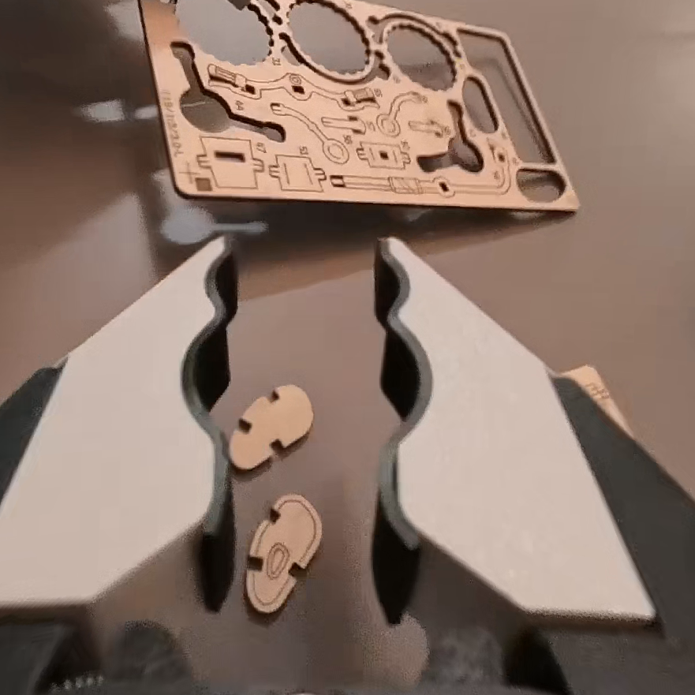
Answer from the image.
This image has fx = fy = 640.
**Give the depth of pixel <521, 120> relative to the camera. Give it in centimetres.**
26.9

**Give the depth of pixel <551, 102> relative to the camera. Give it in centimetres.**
28.2

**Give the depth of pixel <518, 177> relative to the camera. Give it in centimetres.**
25.2

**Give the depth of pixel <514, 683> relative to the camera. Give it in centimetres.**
7.1

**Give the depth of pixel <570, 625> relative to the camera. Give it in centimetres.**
6.6

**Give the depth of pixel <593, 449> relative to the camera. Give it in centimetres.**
8.4

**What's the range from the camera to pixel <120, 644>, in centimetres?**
6.0

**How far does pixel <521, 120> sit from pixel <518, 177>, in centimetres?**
3.5

